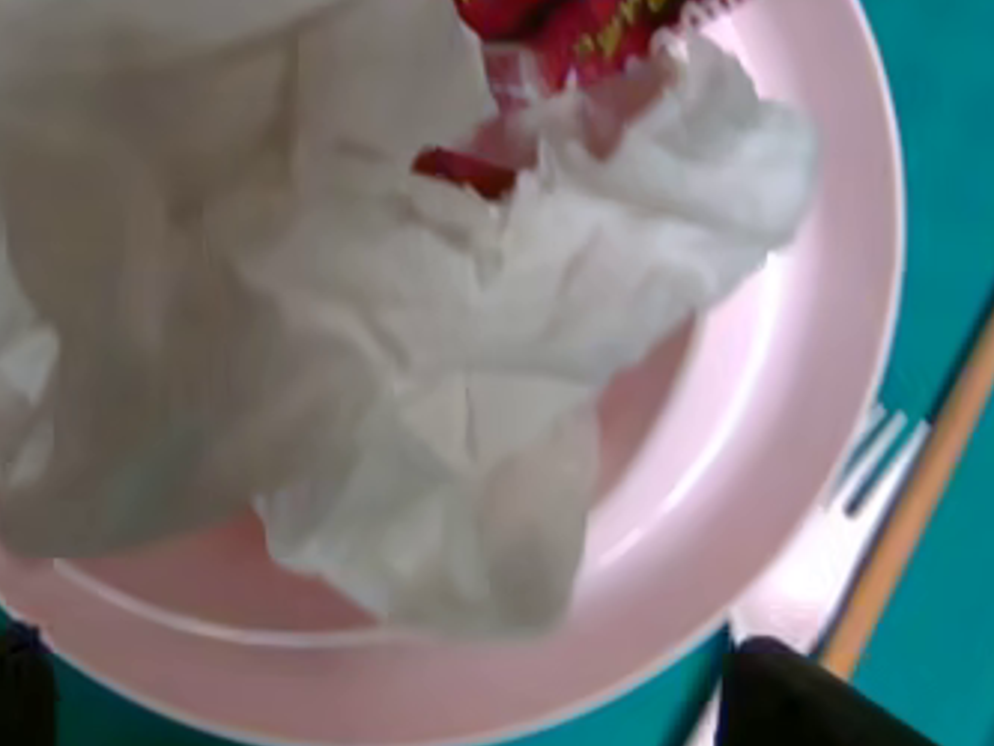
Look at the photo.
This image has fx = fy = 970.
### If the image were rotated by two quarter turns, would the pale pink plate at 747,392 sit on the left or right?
left

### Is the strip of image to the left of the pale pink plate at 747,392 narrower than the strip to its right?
no

